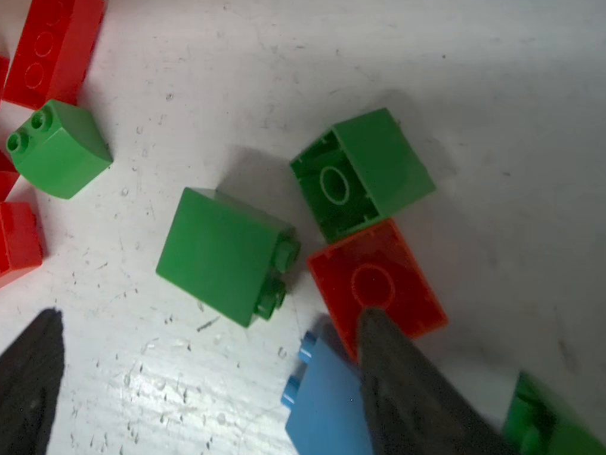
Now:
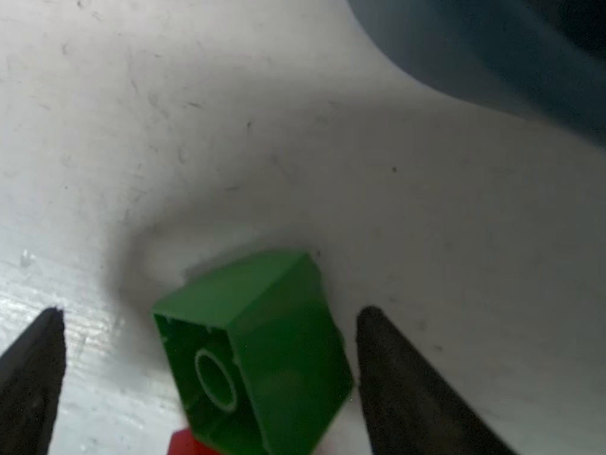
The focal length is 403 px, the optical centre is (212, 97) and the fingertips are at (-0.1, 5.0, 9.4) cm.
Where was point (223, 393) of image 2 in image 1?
[340, 192]
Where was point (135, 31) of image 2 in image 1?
[258, 14]
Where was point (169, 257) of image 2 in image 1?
[295, 142]
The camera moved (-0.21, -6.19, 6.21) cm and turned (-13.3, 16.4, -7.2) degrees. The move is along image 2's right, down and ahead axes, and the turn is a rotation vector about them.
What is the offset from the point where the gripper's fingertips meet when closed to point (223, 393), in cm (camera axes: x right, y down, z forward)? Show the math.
Same point in image 1: (340, 192)
Lens distortion: small
Without the rotation = (340, 192) rotated by (13.3, -16.4, 7.2) degrees = (212, 102)
Shift in y = 102 - 393 = -291 px
Pixels from centre = 102 - 97 = 5 px
Depth = (focal length * move down - pixels from centre * move ahead) / shift = (403 * (-6.19) - 5 * 6.21) / (-291) = (-2494.57 - 31.05) / (-291) = -2525.62 / (-291) = 8.7 cm
Right of the camera ~ 0.2 cm
Down from the camera ~ 6.0 cm
Offset = (right, down, depth) - fingertips = (0.2, 6.0, 8.7) - (-0.1, 5.0, 9.4) = (0.3, 1.0, -0.7) cm
Is that point where the fingertips would close? yes
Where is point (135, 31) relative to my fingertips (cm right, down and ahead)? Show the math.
Same point in image 1: (258, 14)
Lens distortion: small
Without the rotation = (258, 14) rotated by (13.3, -16.4, 7.2) degrees = (158, -92)
Shift in y = -92 - 31 = -123 px
Pixels from centre = -92 - 97 = -189 px
Depth = (focal length * move down - pixels from centre * move ahead) / shift = (403 * (-6.19) - (-189) * 6.21) / (-123) = (-2494.57 - (-1173.69)) / (-123) = -1320.88 / (-123) = 10.7 cm
Right of the camera ~ -2.0 cm
Down from the camera ~ -1.6 cm
Offset = (right, down, depth) - fingertips = (-2.0, -1.6, 10.7) - (-0.1, 5.0, 9.4) = (-1.9, -6.6, 1.3) cm
Is that point where the fingertips would close? no
